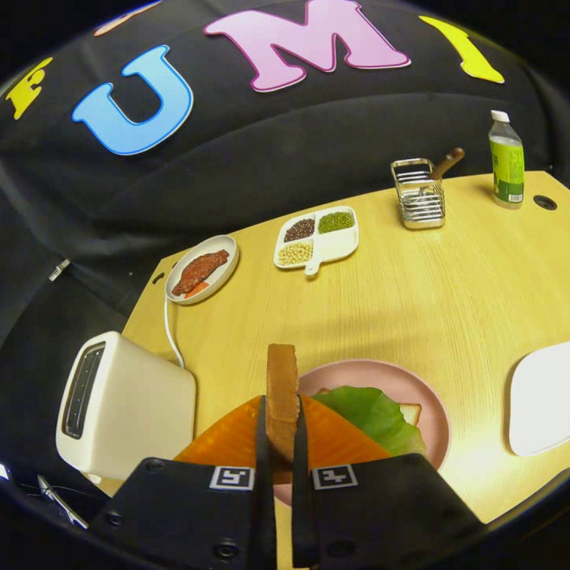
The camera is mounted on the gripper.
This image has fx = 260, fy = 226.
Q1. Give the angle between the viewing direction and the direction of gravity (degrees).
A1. 50

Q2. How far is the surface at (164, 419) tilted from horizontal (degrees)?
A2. 87

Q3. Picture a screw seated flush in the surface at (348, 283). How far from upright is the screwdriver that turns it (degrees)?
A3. 0

